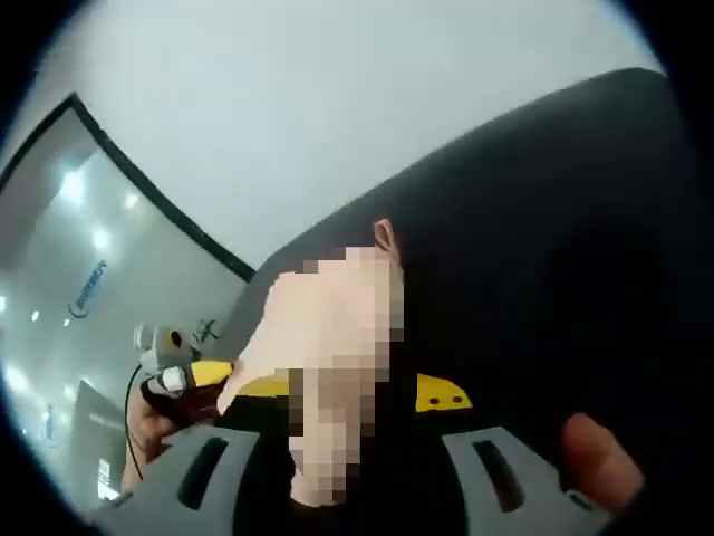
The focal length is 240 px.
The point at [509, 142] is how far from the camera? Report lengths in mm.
185 mm from the camera.
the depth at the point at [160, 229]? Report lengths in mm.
Depth: 655 mm.
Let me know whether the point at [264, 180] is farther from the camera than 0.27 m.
yes
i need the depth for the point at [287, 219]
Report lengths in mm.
Looks like 578 mm.
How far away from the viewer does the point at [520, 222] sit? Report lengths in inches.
That's 5.0 in.
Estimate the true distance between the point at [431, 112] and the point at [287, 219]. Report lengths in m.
0.428 m or so.
